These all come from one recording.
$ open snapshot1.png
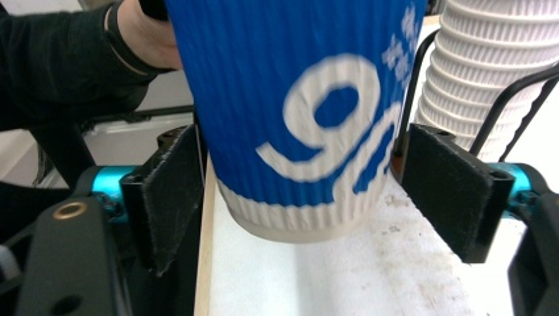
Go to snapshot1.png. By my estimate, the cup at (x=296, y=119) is 7.2 cm from the camera.
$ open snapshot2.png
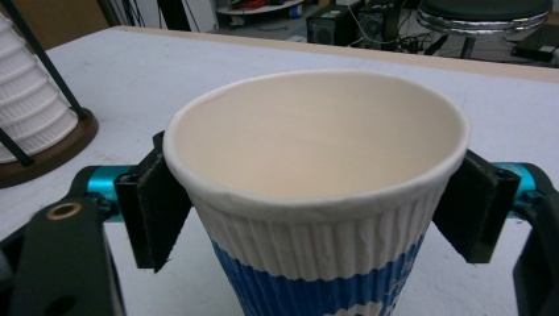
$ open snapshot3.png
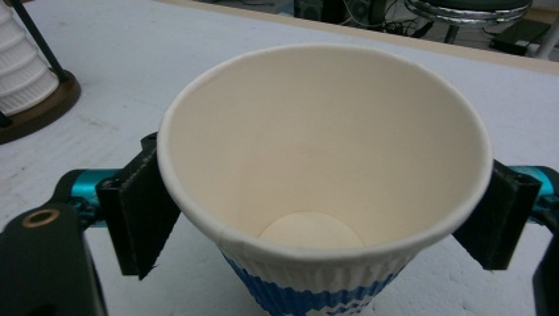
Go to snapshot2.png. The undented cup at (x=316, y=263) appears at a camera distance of 6.1 cm.
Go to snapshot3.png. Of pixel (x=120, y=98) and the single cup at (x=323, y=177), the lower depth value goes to the single cup at (x=323, y=177).
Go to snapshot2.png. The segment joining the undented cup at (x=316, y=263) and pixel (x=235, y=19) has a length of 312.9 cm.
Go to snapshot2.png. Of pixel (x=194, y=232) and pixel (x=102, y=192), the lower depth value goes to pixel (x=102, y=192).
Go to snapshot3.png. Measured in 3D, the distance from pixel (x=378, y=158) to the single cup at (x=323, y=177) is 2.7 cm.
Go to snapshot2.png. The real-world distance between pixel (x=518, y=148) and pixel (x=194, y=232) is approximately 21.6 cm.
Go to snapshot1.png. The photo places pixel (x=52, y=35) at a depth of 24.7 cm.
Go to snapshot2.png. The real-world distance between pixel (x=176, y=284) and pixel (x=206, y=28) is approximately 250.3 cm.
